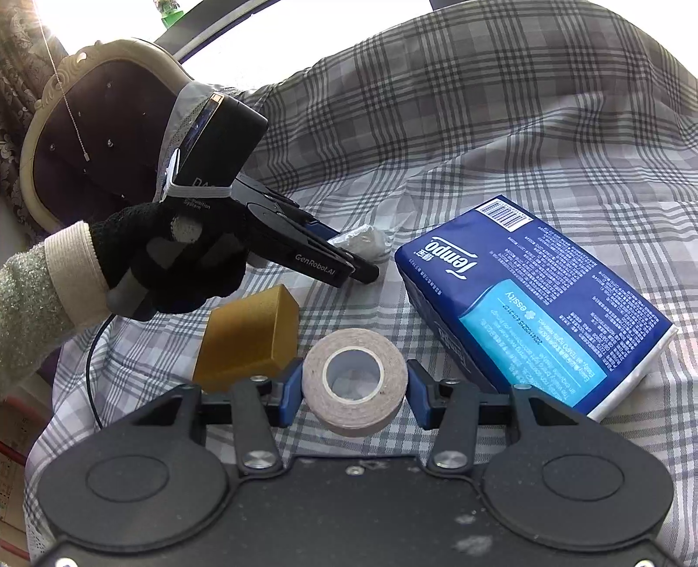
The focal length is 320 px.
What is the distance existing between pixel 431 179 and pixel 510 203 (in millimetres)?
164

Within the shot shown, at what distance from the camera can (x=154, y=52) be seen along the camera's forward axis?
0.433m

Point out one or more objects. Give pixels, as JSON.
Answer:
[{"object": "tape roll", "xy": [354, 382]}]

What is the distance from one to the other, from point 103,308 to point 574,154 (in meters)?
0.512

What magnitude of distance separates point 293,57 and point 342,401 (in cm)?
68.8

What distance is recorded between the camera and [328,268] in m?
0.218

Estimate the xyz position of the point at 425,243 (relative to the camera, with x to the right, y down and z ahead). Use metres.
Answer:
(0.045, -0.029, 0.212)

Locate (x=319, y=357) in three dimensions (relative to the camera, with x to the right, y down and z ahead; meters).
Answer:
(-0.016, 0.029, 0.130)

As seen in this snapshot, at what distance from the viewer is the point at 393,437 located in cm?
19.1

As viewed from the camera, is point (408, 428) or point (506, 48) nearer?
point (408, 428)

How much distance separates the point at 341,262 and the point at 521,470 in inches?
7.23

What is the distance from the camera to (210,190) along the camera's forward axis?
170 millimetres

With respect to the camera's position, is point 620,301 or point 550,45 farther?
point 550,45

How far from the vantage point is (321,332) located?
10.95 inches

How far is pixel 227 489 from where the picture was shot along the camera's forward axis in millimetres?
46

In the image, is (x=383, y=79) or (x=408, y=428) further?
(x=383, y=79)

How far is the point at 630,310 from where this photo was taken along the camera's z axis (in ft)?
0.393

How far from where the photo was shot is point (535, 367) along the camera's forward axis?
5.03 inches
